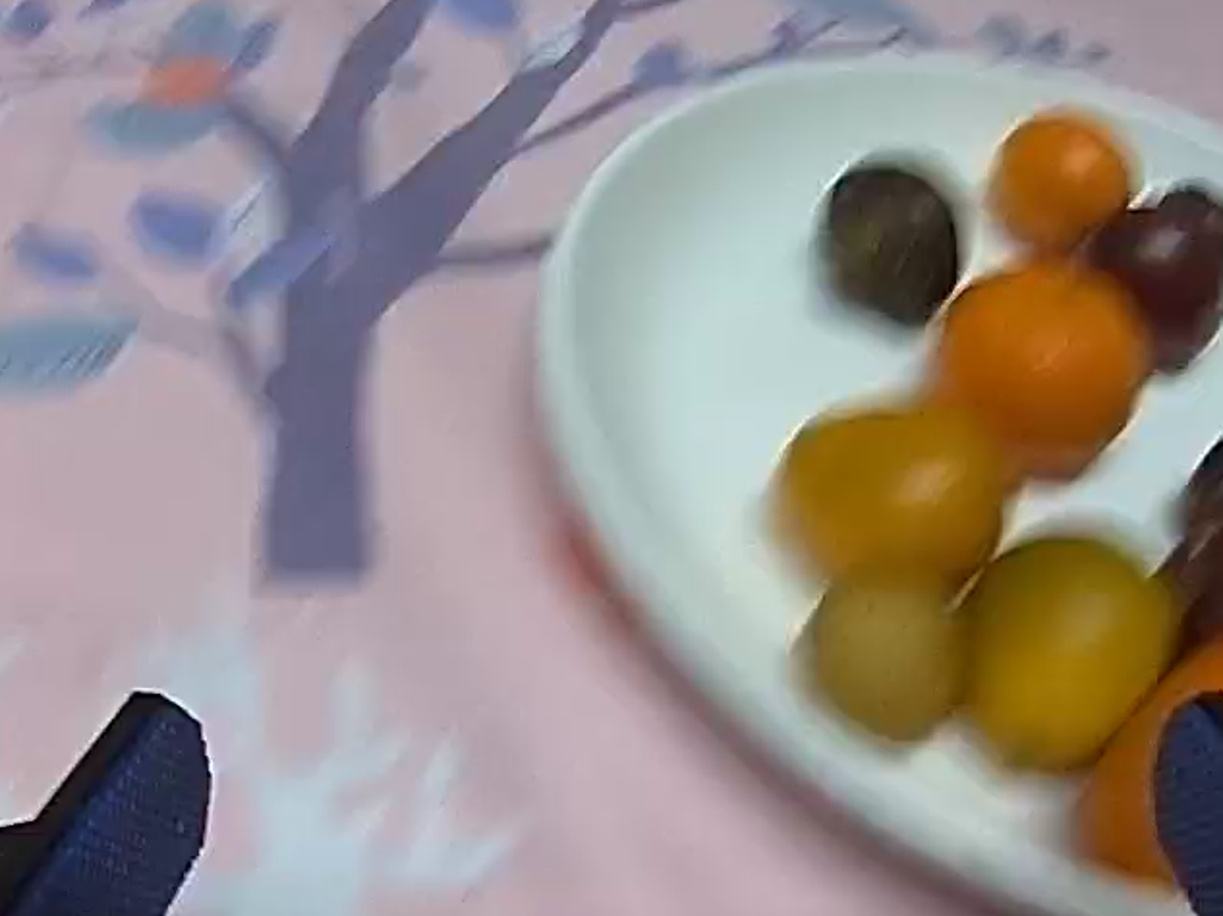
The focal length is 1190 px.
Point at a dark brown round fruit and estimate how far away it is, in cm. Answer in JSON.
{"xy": [891, 238], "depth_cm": 26.9}
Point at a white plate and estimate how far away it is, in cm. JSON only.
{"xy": [688, 335], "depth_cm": 25.6}
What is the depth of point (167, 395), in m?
0.235
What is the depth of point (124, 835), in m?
0.090
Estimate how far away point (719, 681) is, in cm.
16.7
